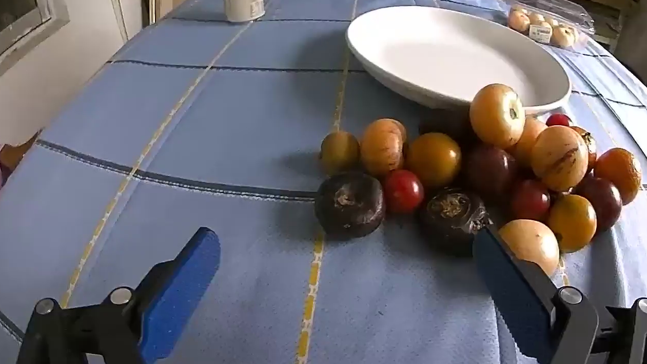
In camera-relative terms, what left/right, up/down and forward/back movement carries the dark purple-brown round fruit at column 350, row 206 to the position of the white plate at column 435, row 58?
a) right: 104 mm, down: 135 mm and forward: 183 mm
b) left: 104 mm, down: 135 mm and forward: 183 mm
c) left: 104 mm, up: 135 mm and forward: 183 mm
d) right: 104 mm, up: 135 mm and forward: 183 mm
d
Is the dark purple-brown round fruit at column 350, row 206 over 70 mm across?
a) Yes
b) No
b
